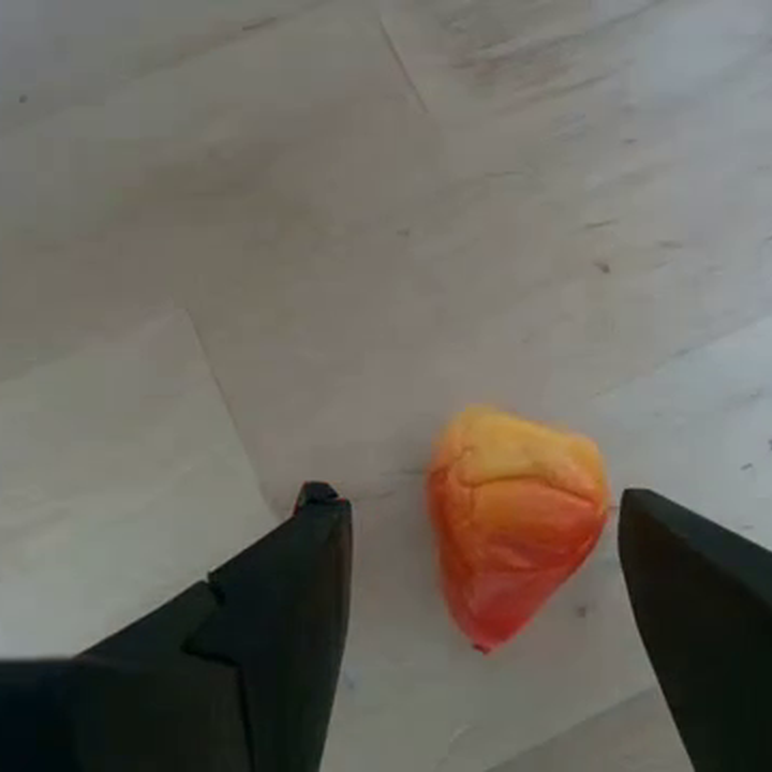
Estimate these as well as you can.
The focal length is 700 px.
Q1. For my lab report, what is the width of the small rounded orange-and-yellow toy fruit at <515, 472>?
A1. Approximately 2.4 centimetres.

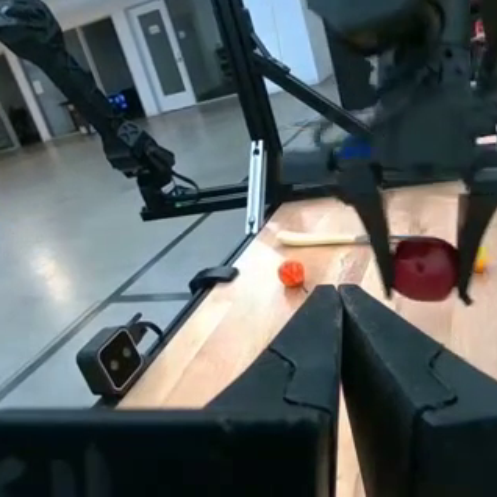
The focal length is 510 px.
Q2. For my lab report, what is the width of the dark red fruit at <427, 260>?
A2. Approximately 3.8 centimetres.

